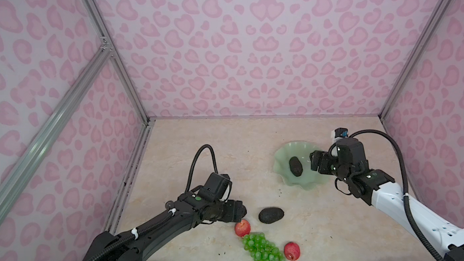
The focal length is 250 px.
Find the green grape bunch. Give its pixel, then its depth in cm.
(263, 251), 79.4 cm
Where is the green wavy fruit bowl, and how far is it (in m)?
(309, 178), 0.996 m
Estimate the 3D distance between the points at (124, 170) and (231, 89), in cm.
59.6
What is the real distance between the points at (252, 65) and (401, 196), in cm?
74.9
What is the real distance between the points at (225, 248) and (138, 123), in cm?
75.8
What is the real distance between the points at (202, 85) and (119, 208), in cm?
60.6
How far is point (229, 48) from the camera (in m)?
1.001
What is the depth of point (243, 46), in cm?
99.6
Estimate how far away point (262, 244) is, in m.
0.805
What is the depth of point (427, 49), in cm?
95.6
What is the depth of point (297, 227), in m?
0.886
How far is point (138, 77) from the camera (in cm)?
109.2
